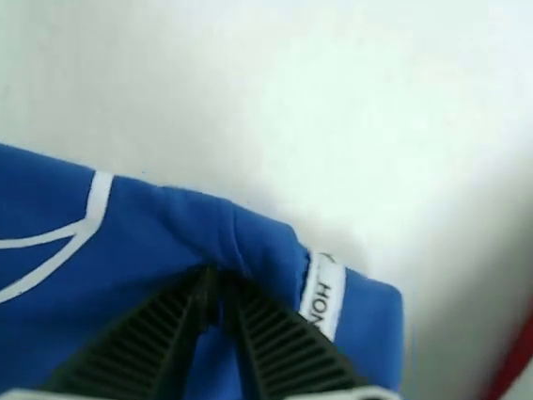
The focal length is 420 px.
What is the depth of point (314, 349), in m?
0.094
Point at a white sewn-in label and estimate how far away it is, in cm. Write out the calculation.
Position in the image: (322, 294)
Edges: (302, 292), (342, 300)
Size in the image = sqrt((342 - 302)^2 + (300 - 292)^2) = 41 px
Actual size: about 1.2 cm
Distance from the camera = focal length * actual size / size in the image = 420 * 1.2 / 41 = 12.3 cm
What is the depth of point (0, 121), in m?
0.119
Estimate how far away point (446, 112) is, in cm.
12.5
